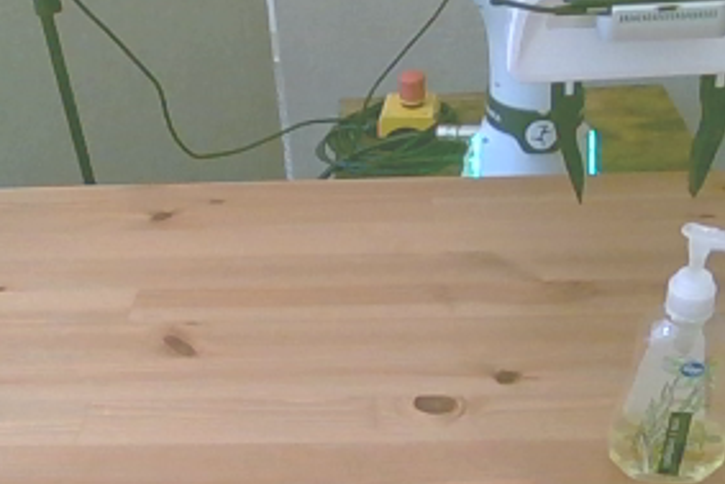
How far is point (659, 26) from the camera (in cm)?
70.3
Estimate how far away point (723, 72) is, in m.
0.724
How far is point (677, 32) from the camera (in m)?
0.704
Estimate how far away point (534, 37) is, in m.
0.709
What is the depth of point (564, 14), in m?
0.704
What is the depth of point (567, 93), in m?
0.734
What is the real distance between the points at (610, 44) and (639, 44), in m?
0.020
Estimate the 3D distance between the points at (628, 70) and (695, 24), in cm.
5.4
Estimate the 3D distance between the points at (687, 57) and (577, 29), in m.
0.081
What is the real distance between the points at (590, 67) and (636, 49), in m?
0.034
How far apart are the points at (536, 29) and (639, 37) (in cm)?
7.2
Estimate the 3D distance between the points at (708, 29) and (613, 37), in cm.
6.5
